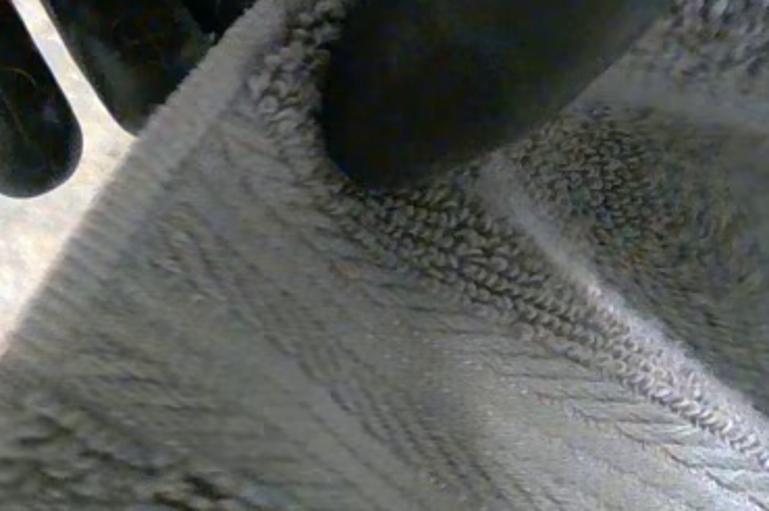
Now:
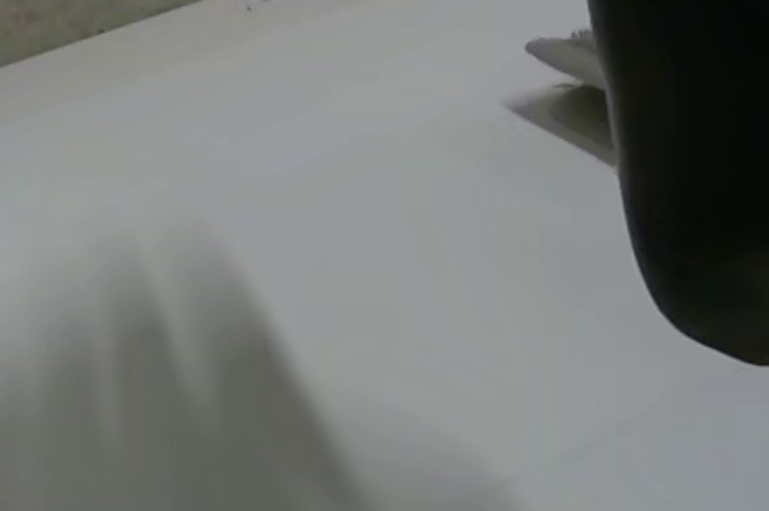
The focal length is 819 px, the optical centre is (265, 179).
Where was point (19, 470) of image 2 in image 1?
out of view
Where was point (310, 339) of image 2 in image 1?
out of view
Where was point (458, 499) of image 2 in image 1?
out of view
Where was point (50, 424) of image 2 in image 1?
out of view
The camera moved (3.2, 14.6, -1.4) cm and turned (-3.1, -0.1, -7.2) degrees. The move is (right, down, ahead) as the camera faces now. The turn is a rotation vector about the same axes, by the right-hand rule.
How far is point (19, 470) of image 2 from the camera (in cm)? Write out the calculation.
Same point in image 1: out of view, so can't triangulate
Estimated depth ≈ 23.8 cm
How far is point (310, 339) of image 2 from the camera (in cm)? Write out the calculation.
Same point in image 1: out of view, so can't triangulate
Estimated depth ≈ 25.8 cm
